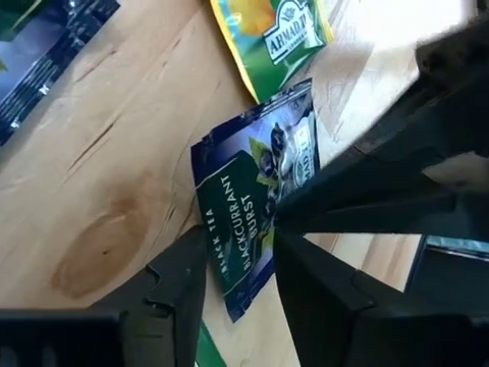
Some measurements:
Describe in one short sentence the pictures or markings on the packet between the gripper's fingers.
It has dark berries and green leaves pictured on it, with white lettering on a dark green panel.
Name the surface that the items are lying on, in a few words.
A light wooden surface
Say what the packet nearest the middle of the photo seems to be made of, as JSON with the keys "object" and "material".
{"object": "packet", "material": "thin, shiny foil or plastic film"}
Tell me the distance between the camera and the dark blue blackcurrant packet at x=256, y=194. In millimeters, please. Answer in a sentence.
Seen from the camera, the dark blue blackcurrant packet at x=256, y=194 lies at a depth of 111 mm.
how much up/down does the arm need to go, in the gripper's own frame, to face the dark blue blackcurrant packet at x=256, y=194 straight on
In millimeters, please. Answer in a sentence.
Measured in the wrist cam image, the dark blue blackcurrant packet at x=256, y=194's vertical distance from the end effector's aim line is 15 mm up.
